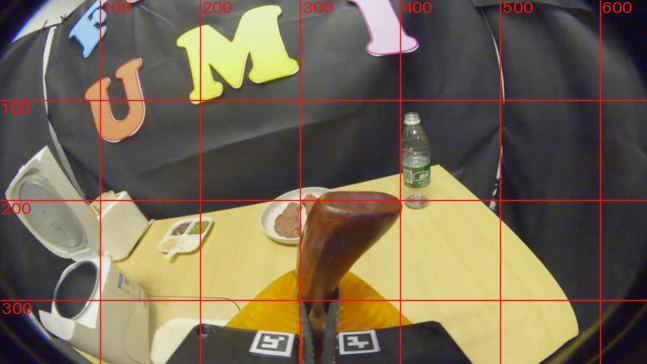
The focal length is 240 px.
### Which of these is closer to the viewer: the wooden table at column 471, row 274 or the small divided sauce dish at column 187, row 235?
The wooden table.

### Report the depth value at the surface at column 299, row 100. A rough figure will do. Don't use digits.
Sixty-four centimetres.

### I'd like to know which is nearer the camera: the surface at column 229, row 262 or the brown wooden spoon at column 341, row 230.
The brown wooden spoon at column 341, row 230.

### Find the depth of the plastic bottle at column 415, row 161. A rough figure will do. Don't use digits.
Forty-three centimetres.

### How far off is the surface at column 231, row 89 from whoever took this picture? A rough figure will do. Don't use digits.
Sixty-one centimetres.

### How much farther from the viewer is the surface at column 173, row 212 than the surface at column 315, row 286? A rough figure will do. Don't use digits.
Sixty-six centimetres.

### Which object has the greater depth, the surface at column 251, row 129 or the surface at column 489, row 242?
The surface at column 251, row 129.

